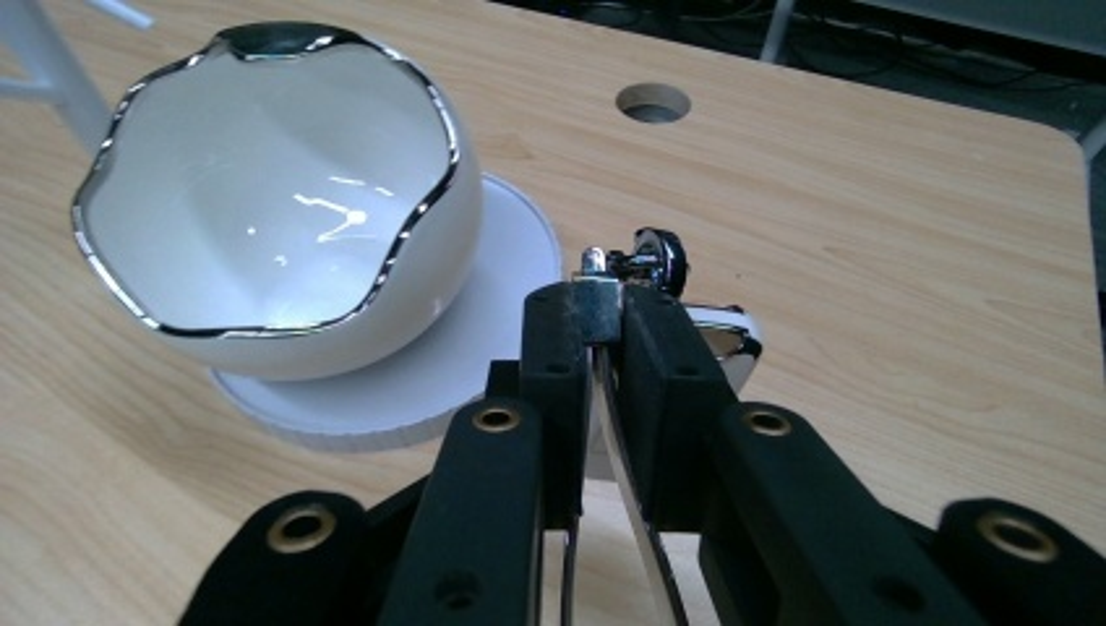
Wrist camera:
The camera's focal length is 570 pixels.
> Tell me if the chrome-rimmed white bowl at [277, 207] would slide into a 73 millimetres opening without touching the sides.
no
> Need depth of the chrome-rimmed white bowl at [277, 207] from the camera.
10.0 inches or so.
